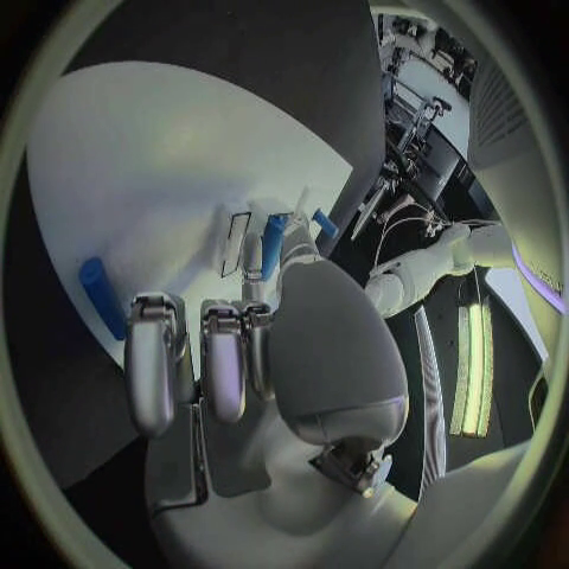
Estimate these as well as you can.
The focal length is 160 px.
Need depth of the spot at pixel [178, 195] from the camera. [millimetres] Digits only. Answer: 77
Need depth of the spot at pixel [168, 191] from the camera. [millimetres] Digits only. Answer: 71
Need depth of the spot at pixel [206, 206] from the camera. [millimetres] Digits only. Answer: 98
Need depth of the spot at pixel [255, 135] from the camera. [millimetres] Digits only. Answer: 90
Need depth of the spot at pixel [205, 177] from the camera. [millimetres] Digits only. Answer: 84
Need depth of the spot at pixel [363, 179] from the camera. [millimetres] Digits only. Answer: 388
